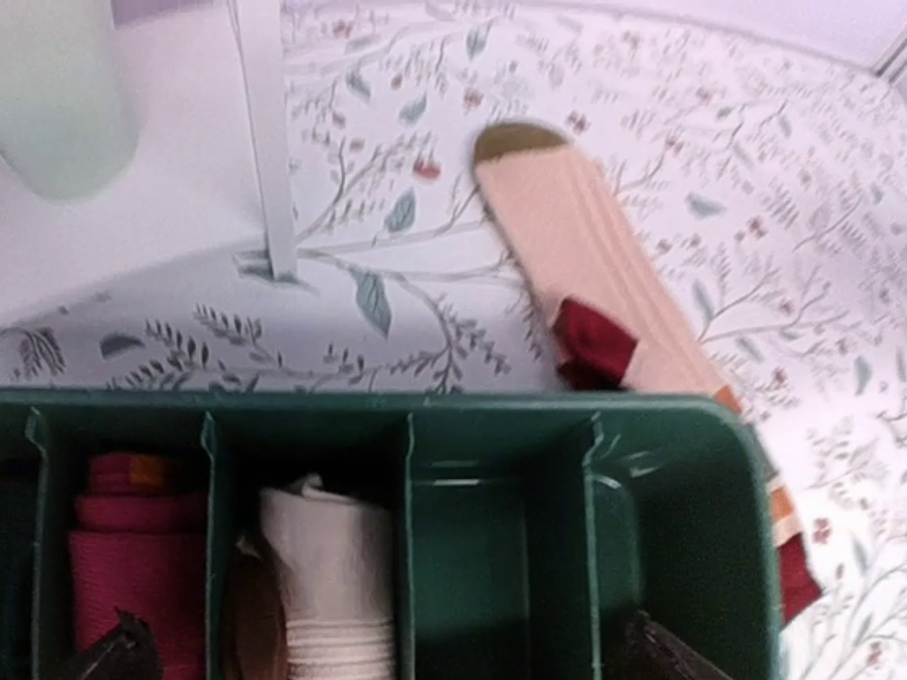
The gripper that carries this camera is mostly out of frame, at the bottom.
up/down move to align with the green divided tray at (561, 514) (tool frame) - 3.7 centimetres down
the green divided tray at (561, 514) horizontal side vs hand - right
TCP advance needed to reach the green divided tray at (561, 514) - 8.8 centimetres
